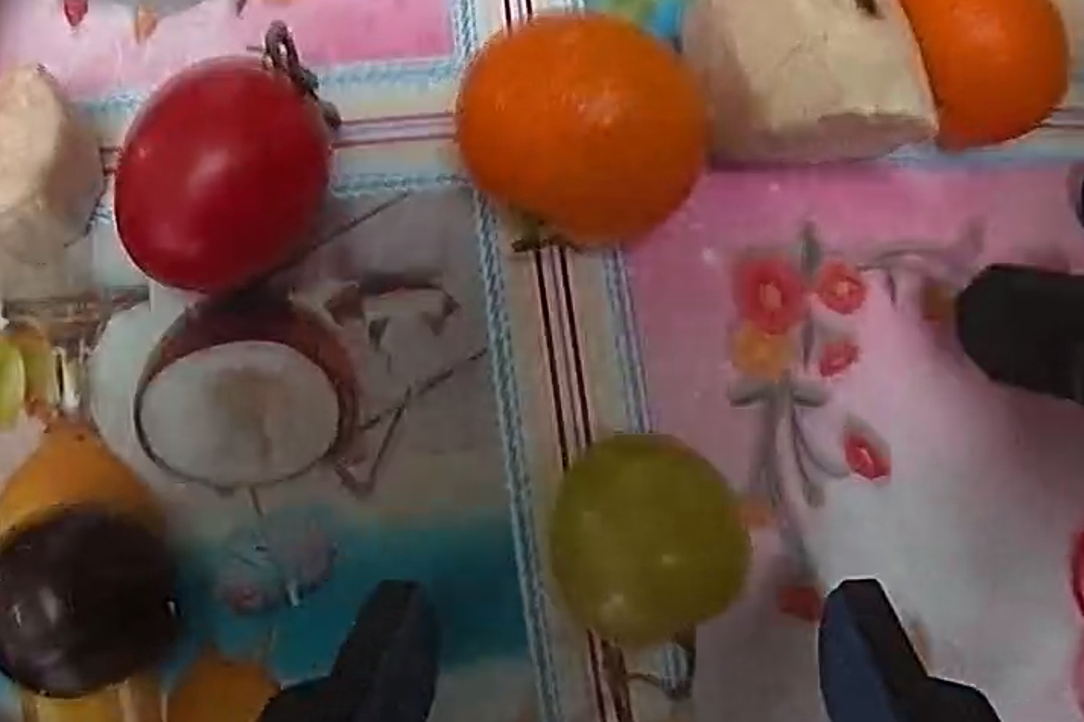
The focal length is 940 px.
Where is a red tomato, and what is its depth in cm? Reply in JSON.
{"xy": [219, 175], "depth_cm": 11.1}
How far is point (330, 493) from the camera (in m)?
0.128
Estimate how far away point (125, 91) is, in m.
0.135
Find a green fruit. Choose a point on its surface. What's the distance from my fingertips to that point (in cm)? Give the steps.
Where the fingertips would meet: at (624, 604), depth ≈ 13.1 cm
Green fruit: at (651, 540), depth ≈ 11.6 cm
Forward = object depth − fingertip depth = 11.6 − 13.1 = -1.5 cm
Right of the fingertips ≈ 0.3 cm
Down from the fingertips ≈ -1.2 cm
Straight-line distance = √(forward² + right² + down²) = √((-1.5)² + 0.3² + (-1.2)²) = 1.9 cm
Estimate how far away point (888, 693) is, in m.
0.088
